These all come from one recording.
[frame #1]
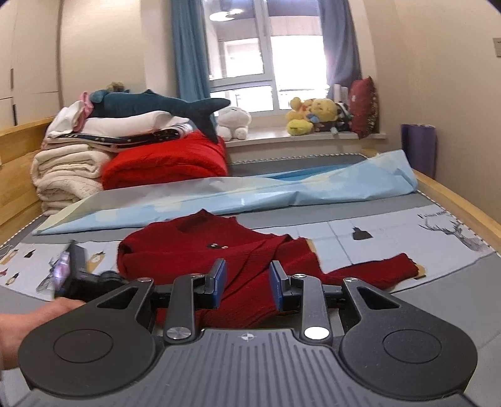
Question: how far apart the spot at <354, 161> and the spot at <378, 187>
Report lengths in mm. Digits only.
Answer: 496

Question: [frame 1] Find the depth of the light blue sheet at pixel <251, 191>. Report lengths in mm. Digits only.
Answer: 895

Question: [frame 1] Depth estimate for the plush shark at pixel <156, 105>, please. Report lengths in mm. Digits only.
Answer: 1020

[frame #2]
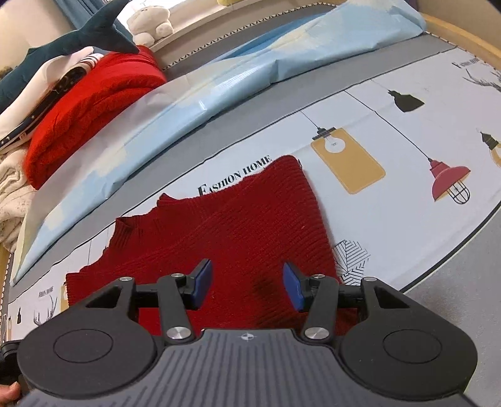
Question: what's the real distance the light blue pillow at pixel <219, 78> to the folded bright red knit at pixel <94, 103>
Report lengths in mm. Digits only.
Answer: 345

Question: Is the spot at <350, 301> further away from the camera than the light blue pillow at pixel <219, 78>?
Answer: No

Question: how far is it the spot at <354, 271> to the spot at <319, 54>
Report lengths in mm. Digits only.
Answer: 464

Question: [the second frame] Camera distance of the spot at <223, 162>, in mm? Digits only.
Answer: 383

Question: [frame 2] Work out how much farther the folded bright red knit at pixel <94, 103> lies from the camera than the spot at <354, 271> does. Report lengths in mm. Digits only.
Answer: 263

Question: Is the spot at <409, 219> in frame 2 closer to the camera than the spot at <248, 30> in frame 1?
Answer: Yes

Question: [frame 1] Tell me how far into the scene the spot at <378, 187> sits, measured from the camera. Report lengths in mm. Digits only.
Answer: 762

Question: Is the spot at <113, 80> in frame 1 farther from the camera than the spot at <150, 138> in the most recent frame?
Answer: Yes

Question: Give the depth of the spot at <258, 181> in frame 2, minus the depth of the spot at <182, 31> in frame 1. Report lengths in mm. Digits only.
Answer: -1278

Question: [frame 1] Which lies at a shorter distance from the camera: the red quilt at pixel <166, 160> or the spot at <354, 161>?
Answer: red quilt at pixel <166, 160>

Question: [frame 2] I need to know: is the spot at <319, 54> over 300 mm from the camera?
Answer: Yes

